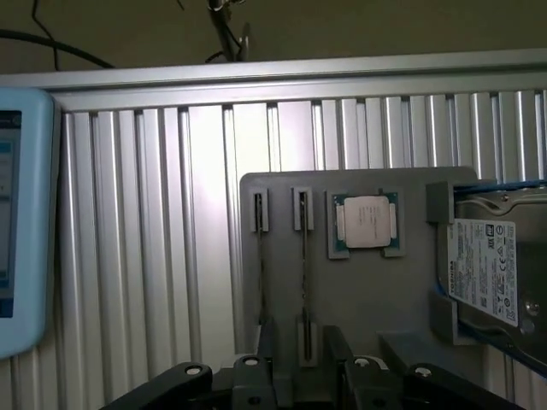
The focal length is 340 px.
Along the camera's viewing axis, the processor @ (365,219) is 27.8 cm out.
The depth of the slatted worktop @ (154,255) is 30.0 cm.
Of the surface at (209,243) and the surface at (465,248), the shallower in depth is the surface at (465,248).
